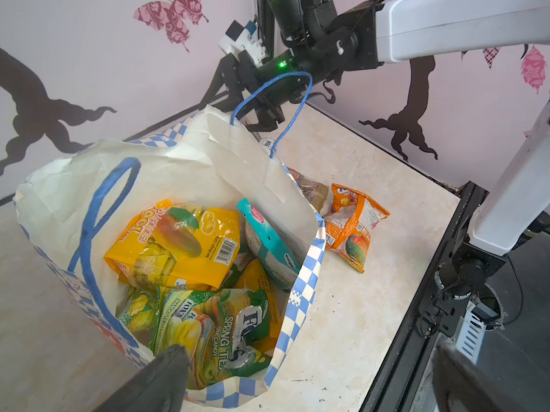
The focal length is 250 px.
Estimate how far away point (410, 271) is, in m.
0.514
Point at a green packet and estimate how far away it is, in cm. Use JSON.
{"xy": [213, 322], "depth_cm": 32.6}
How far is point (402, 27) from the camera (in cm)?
26.5
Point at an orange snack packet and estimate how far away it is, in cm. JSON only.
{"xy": [357, 212], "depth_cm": 49.2}
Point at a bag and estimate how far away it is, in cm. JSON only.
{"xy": [208, 165], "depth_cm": 38.3}
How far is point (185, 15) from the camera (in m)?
0.616
